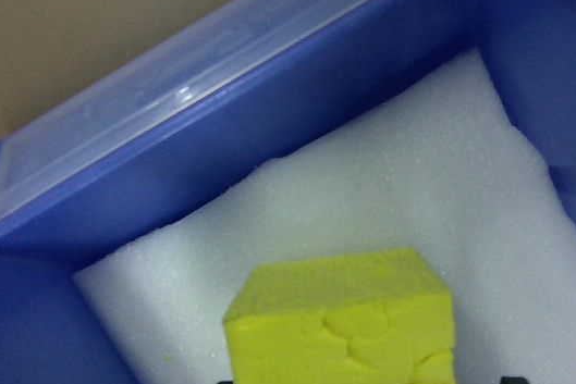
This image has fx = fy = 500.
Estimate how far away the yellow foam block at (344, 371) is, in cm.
12.9
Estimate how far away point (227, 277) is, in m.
0.191
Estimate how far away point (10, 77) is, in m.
0.216
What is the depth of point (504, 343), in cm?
19.2
